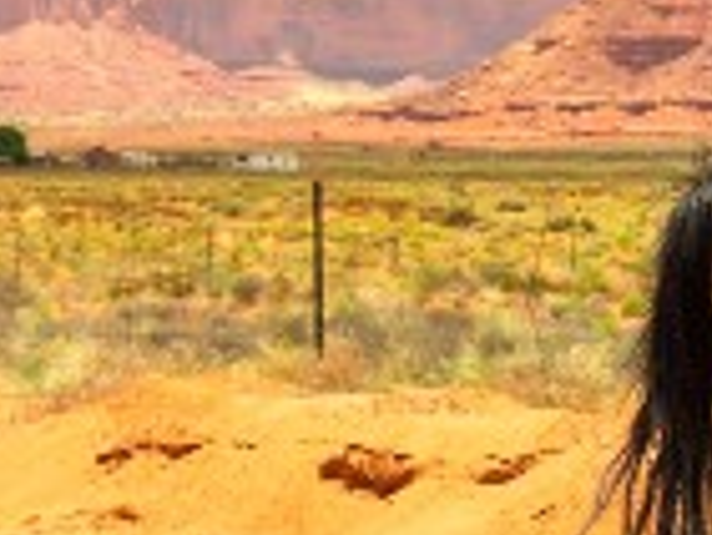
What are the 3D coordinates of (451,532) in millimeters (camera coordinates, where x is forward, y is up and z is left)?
(18509, -1191, -430)

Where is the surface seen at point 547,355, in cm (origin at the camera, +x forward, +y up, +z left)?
(2862, -62, -133)

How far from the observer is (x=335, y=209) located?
8034 centimetres

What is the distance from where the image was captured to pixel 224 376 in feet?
77.8

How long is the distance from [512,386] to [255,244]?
116 ft

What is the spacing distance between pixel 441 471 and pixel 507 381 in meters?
6.53

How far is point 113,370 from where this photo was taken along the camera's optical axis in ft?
93.0

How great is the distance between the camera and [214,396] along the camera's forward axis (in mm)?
21486

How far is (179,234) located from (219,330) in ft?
92.7

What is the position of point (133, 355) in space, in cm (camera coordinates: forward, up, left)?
(3068, -65, 162)

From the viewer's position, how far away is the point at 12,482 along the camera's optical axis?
20803 millimetres

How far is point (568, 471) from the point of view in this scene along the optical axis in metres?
18.8

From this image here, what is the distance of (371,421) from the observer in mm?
20285

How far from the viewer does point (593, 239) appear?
2464 inches

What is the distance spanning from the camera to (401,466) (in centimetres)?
1942
